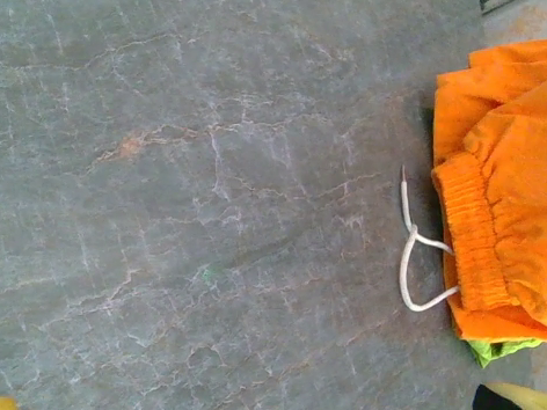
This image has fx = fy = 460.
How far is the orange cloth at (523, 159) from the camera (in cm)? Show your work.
Actual size ≈ 29.0 cm
Edges: (523, 43), (523, 337)
Size in pixels = 337 − 43 = 294 px
Depth = focal length × actual size / size in pixels = 460 × 29.0 / 294 = 45.4 cm
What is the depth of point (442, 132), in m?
0.475
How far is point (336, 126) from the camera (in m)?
0.390
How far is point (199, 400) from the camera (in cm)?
26.5
